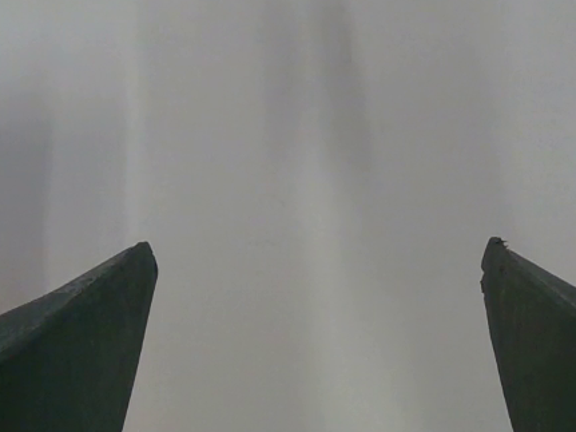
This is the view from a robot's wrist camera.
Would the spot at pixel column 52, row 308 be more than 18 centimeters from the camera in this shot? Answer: No
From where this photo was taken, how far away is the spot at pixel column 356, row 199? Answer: Around 35.0 centimeters
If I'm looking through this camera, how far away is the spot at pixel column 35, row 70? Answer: Around 43.9 centimeters
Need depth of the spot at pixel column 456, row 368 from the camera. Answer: Around 30.0 centimeters
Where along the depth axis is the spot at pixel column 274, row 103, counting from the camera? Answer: Around 39.0 centimeters
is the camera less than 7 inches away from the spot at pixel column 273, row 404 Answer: No
